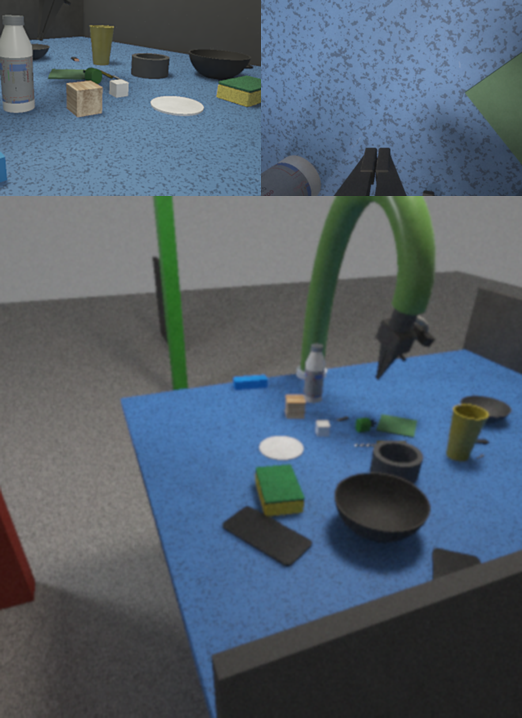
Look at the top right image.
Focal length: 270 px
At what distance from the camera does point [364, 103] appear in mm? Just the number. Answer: 227
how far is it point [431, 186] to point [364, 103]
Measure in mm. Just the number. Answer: 88
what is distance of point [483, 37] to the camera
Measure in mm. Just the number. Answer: 178
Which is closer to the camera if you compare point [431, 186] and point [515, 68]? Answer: point [515, 68]
